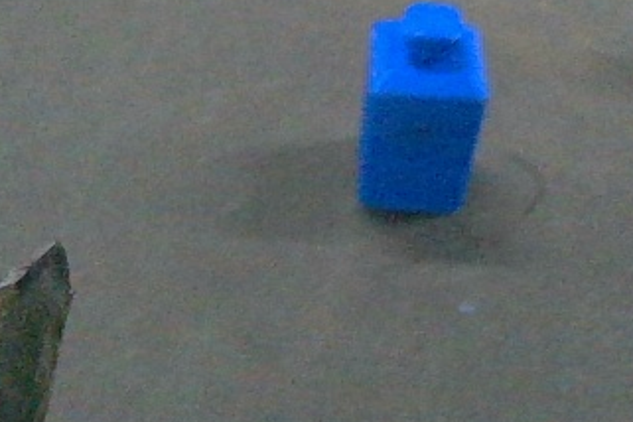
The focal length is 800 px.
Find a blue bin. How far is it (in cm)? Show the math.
Pixel: (424, 79)
Edges: (366, 102), (483, 114)
Size in the image = √((483 - 366)² + (114 - 102)²) = 118 px
True size ≈ 4.7 cm
Distance from the camera = focal length × true size / size in the image = 800 × 4.7 / 118 = 31.9 cm
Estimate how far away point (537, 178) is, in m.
0.38
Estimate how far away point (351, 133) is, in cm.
39.6
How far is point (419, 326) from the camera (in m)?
0.32
